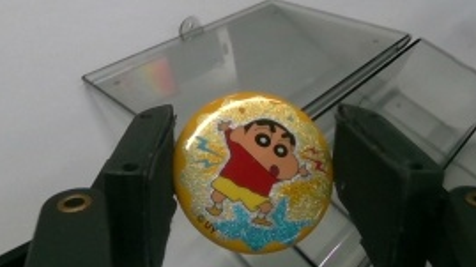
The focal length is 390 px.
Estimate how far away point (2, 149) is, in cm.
20.3
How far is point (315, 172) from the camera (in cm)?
9.0
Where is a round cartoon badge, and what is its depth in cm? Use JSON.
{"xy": [253, 174], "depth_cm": 8.8}
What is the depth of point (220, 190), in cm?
8.8
